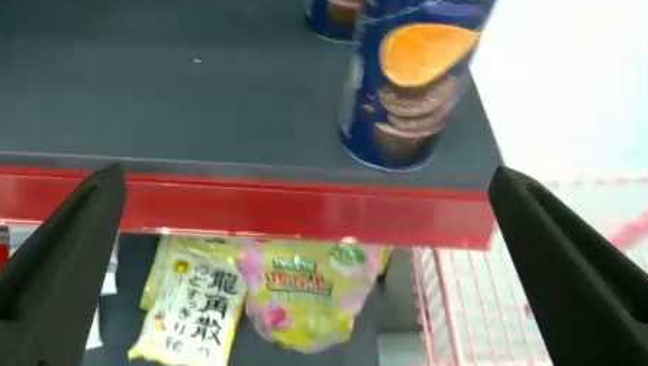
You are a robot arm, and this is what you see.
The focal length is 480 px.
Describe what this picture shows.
A gripper's two dark fingers frame a store-style shelf with printed canisters on the upper level, snack or candy bags below, and a wire basket or rack to the right.

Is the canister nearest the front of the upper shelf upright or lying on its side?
It is standing upright.

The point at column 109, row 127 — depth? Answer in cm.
31 centimetres.

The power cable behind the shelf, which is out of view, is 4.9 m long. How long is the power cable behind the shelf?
4.9 m

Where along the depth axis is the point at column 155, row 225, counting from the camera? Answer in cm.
30 centimetres.

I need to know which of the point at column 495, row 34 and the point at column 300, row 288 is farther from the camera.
The point at column 495, row 34.

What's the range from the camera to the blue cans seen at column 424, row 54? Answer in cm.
24 centimetres.

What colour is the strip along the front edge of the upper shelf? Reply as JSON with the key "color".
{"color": "red"}

